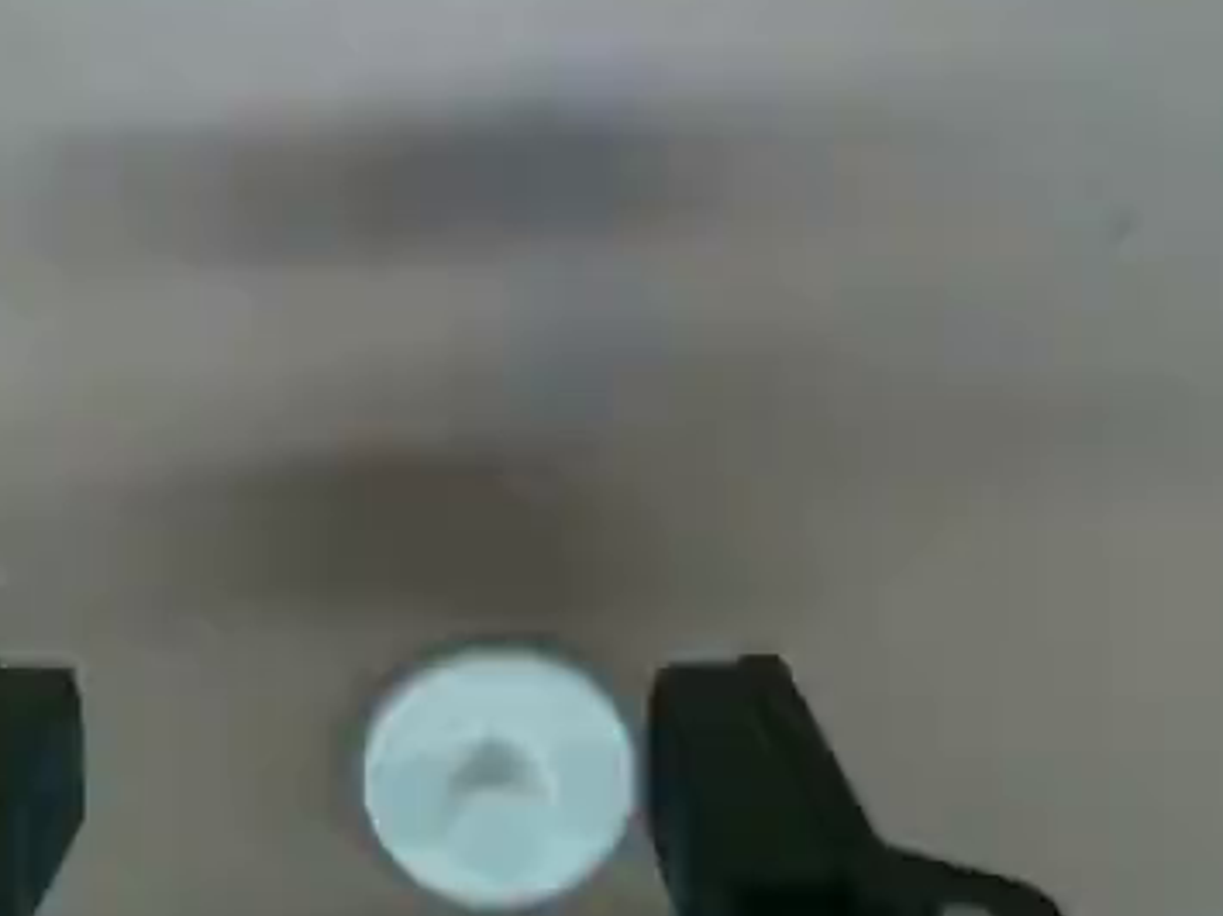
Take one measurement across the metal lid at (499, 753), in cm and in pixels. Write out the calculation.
True size ≈ 6.0 cm
Opposite edges: (499, 649), (499, 910)
Size in the image = 910 - 649 = 261 px
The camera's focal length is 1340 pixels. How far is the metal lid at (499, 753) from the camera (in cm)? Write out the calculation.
Distance from the camera = focal length × true size / size in the image = 1340 × 6.0 / 261 = 30.8 cm
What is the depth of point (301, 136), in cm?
27.9
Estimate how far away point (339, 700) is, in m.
0.300
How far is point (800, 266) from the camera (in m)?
0.284
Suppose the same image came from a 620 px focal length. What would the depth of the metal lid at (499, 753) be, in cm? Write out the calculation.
Distance from the camera = focal length × true size / size in the image = 620 × 6.0 / 261 = 14.3 cm
